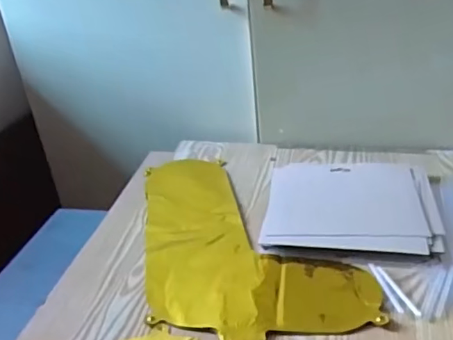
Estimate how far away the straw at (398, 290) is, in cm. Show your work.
Endpoints: (369, 263), (417, 317)
Actual size ≈ 7.6 cm
Size in pixels = √((417 − 369)² + (317 − 263)²) = 72 px
Focal length ≈ 520 px
Distance = focal length × actual size ÷ size in pixels = 520 × 7.6 ÷ 72 = 54.9 cm
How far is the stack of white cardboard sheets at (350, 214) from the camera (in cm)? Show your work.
Endpoints: (264, 219), (444, 229)
Actual size ≈ 23.5 cm
Size in pixels = √((444 − 264)² + (229 − 219)²) = 180 px
Distance = focal length × actual size ÷ size in pixels = 520 × 23.5 ÷ 180 = 67.9 cm
